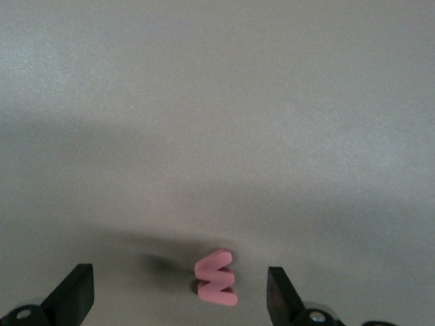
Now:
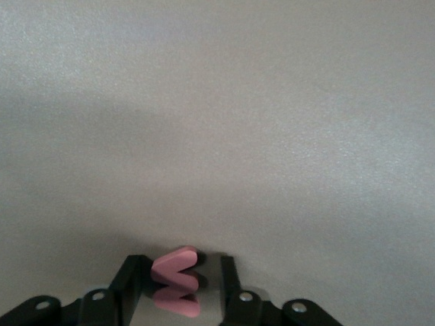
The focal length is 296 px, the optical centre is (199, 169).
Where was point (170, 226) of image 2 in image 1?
[206, 233]
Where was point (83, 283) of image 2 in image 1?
[139, 286]
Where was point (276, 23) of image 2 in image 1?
[277, 62]
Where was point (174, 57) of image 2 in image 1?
[198, 97]
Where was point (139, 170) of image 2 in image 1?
[177, 190]
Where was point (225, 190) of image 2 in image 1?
[248, 200]
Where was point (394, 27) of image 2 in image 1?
[373, 55]
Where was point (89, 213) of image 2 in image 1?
[140, 229]
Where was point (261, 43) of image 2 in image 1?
[267, 79]
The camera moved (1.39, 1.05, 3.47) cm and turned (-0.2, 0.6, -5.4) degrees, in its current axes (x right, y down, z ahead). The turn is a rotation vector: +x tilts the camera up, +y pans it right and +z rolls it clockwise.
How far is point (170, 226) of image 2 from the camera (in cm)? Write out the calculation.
Match in image 1: (206, 233)
Lens distortion: small
With the camera's turn undone = (206, 233) rotated by (0.2, -0.6, 5.4) degrees = (197, 232)
Shift in x = 197 − 170 = 27 px
Pixels from centre = 197 − 199 = -2 px
Depth = (focal length × move right − pixels from centre × move ahead) ÷ shift = (296 × 1.39 − (-2) × 3.47) ÷ 27 = (411.44 − (-6.94)) ÷ 27 = 418.38 ÷ 27 = 15.5 cm
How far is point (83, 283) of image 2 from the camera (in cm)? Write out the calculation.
Match in image 1: (139, 286)
Lens distortion: small
With the camera's turn undone = (139, 286) rotated by (0.2, -0.6, 5.4) degrees = (125, 279)
Shift in x = 125 − 83 = 42 px
Pixels from centre = 125 − 199 = -74 px
Depth = (focal length × move right − pixels from centre × move ahead) ÷ shift = (296 × 1.39 − (-74) × 3.47) ÷ 42 = (411.44 − (-256.78)) ÷ 42 = 668.22 ÷ 42 = 15.9 cm
